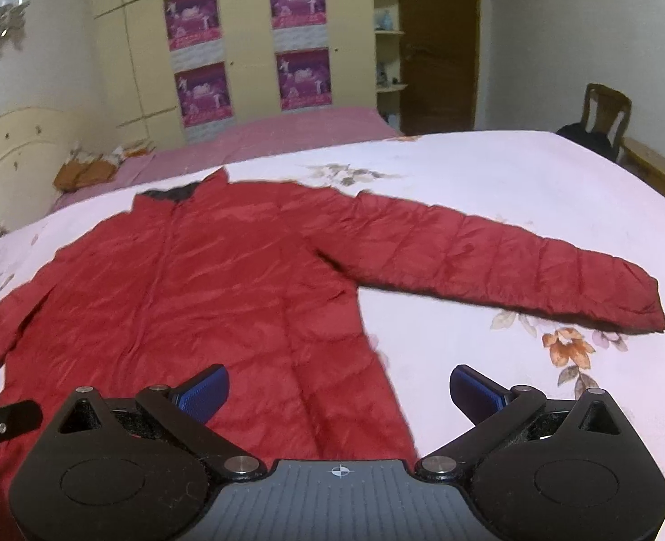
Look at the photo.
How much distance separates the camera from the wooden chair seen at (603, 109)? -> 148.9 cm
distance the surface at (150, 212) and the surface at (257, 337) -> 34.7 cm
